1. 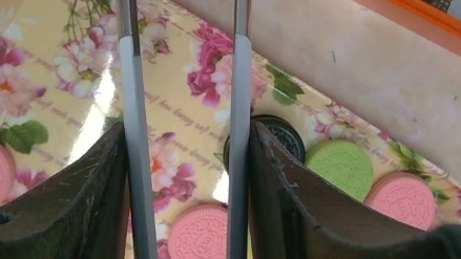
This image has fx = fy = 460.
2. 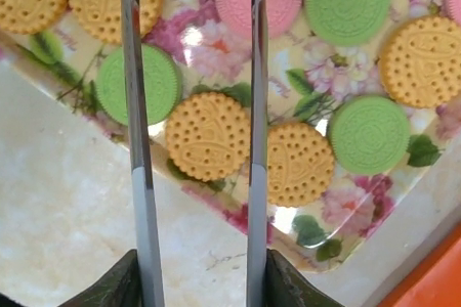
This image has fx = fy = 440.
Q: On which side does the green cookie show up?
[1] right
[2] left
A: [1]
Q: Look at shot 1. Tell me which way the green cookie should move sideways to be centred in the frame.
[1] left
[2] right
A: [1]
